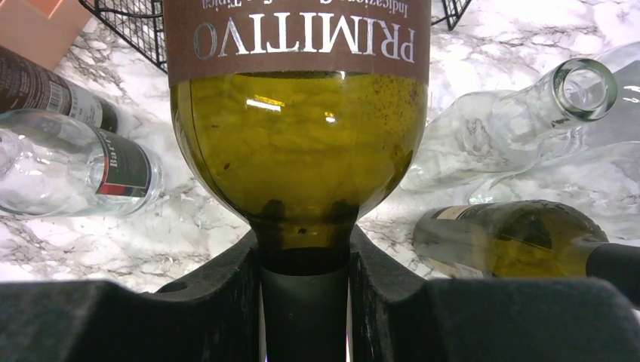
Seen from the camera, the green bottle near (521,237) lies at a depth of 198 millimeters.
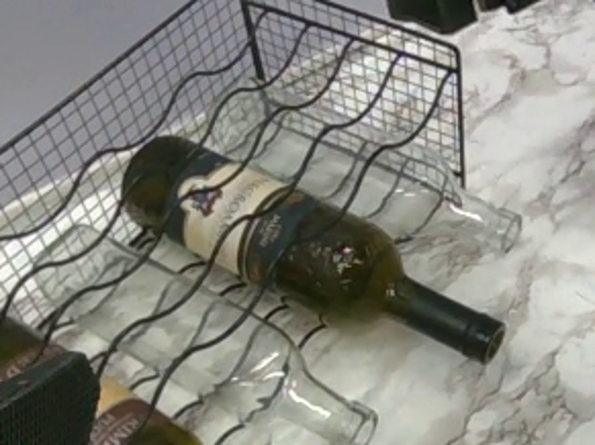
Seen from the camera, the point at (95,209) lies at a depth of 734 millimeters.
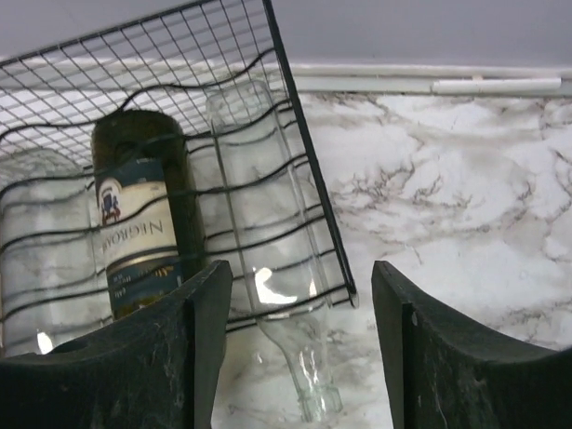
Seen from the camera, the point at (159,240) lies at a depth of 286 millimeters.
